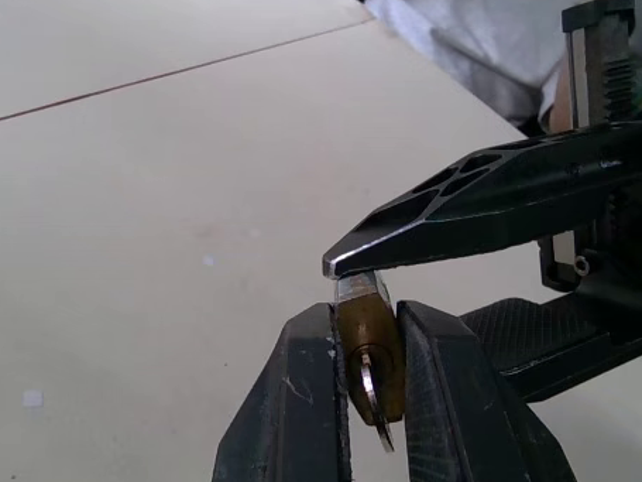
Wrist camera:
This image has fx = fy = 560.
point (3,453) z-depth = 141 millimetres.
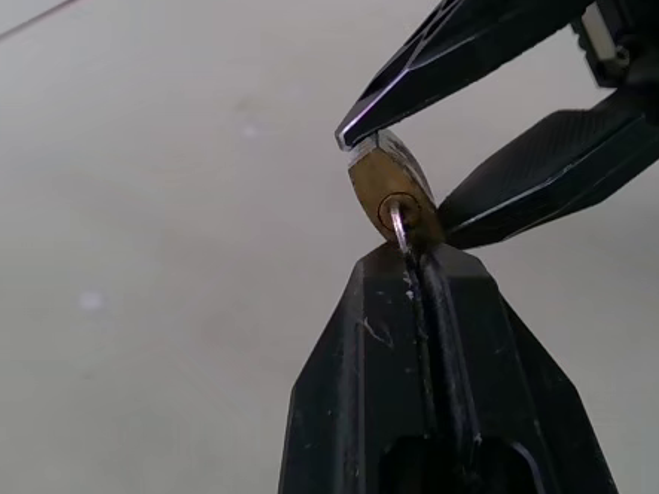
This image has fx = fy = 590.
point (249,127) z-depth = 235 millimetres.
